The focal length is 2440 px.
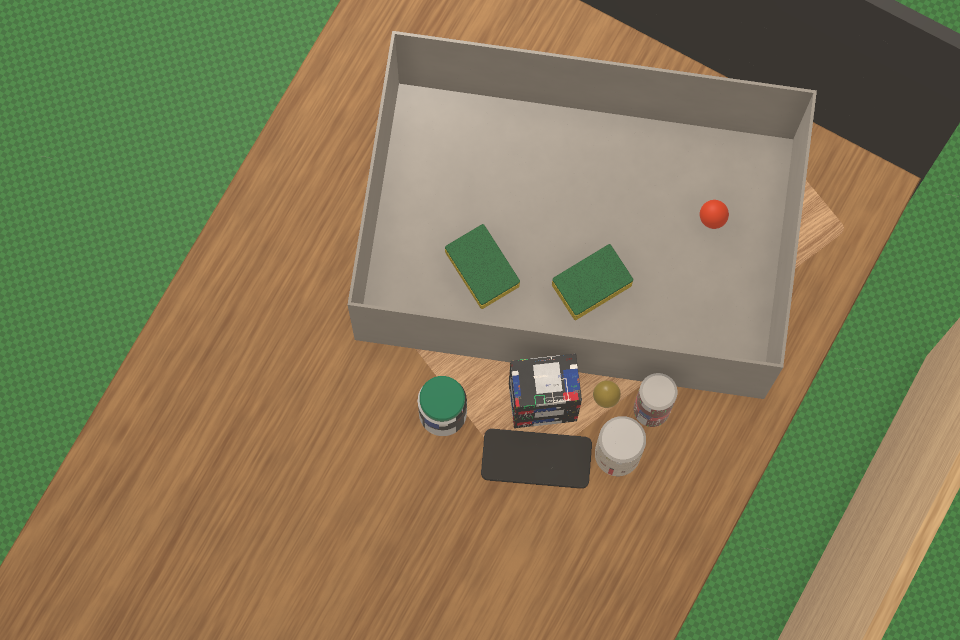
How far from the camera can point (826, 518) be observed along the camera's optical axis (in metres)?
4.380

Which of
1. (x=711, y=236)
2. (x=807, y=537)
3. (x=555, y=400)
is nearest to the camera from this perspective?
(x=555, y=400)

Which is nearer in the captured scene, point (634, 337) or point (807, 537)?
point (634, 337)

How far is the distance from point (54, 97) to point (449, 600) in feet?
5.071

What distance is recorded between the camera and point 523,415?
11.276 feet

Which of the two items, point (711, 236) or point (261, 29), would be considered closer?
point (711, 236)

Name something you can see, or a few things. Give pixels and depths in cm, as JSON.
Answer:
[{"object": "box", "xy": [544, 390], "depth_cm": 337.8}, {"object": "jar", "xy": [442, 406], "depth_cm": 341.7}]

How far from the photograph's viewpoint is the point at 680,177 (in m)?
3.611

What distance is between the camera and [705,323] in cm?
356.1

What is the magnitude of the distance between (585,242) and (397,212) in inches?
11.02

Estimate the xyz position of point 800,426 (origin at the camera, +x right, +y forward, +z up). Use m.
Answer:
(0.579, 4.417, -0.192)

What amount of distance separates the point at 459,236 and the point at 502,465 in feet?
1.139

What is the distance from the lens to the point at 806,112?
3476mm

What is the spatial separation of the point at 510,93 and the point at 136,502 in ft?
2.657

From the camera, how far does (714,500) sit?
11.500 feet

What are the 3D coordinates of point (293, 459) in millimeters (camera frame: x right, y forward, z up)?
(-268, 3516, -201)

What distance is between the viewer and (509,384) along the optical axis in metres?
3.511

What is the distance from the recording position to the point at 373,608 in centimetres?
346.8
